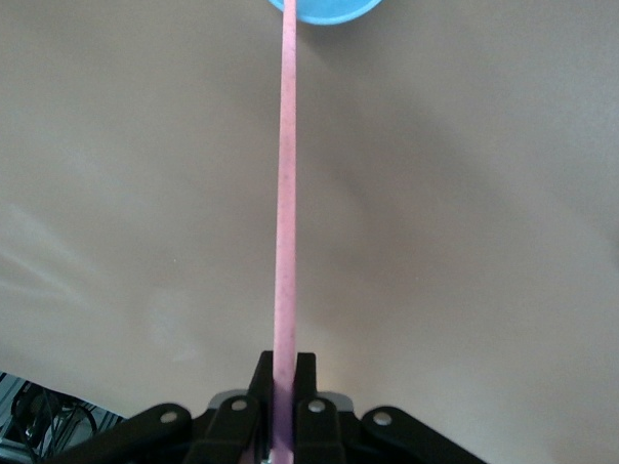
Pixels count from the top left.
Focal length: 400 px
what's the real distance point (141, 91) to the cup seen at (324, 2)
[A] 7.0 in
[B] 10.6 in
A
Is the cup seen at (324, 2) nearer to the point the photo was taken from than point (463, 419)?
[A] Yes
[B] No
A
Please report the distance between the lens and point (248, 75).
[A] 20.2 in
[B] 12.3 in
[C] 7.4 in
B
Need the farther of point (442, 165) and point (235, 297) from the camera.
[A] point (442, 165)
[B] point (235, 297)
B
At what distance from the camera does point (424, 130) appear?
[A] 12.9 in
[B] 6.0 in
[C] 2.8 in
A
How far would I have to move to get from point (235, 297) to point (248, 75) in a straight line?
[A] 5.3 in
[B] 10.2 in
B
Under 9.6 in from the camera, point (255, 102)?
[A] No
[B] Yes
A
